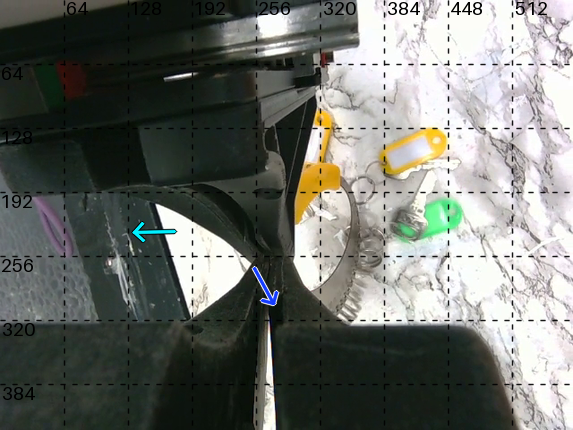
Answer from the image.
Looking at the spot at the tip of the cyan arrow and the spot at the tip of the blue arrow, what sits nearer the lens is the spot at the tip of the blue arrow.
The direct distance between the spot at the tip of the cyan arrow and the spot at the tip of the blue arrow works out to 33 cm.
